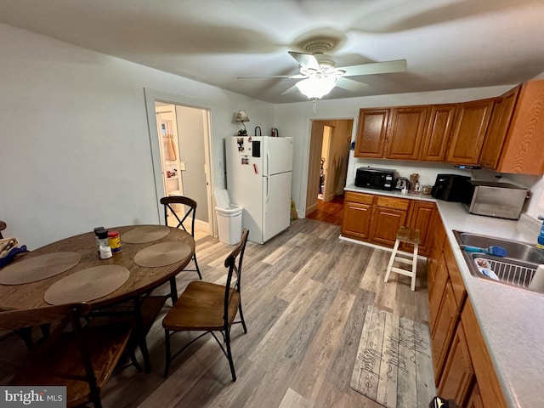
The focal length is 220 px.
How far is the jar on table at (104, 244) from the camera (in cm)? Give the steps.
Endpoints: (102, 228), (106, 259)
Physical size ≈ 21.2 cm
Size in pixels = √((106 - 102)² + (259 - 228)²) = 31 px
Depth = focal length × physical size / size in pixels = 220 × 21.2 / 31 = 150.5 cm
